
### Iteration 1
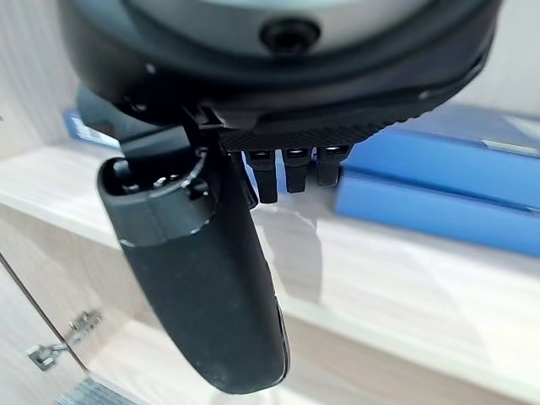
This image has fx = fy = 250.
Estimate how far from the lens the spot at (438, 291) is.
6.7 inches.


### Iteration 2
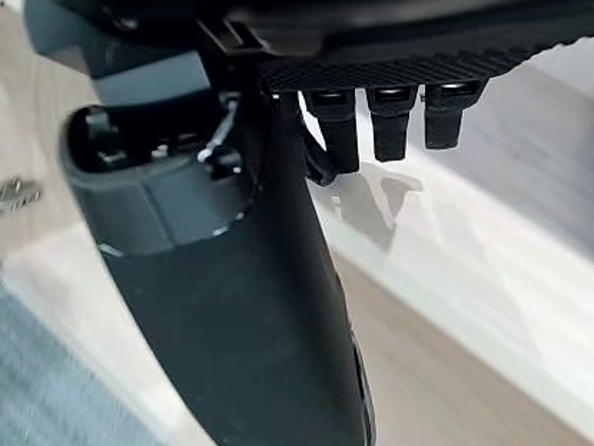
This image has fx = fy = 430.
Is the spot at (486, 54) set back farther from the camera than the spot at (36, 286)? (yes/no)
No.

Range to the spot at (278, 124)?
2.9 inches.

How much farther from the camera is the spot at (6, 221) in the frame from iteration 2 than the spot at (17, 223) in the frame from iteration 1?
8.3 inches.

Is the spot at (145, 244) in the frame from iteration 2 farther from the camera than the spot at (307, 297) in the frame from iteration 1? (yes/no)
No.

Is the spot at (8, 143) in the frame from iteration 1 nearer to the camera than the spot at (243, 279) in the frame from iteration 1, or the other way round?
The spot at (243, 279) in the frame from iteration 1.

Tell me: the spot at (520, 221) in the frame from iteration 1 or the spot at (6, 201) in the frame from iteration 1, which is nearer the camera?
The spot at (520, 221) in the frame from iteration 1.

